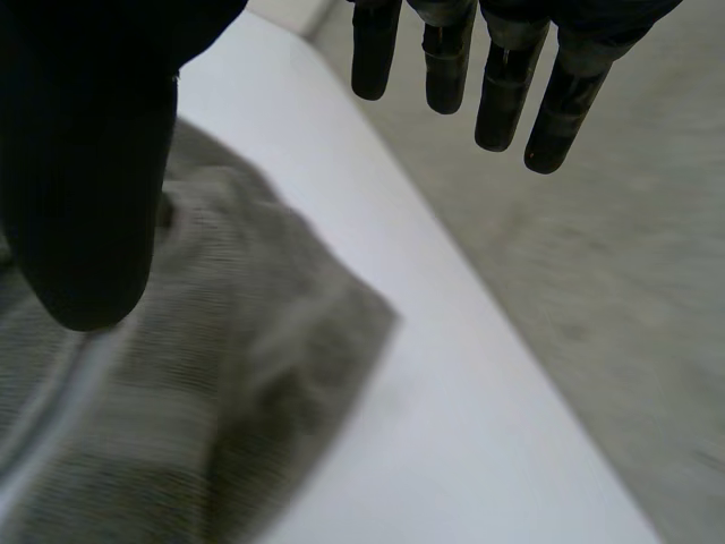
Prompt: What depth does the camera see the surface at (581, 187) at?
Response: approximately 61.5 cm

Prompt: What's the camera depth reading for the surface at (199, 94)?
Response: approximately 53.8 cm

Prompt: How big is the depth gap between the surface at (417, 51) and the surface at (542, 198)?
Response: approximately 13.5 cm

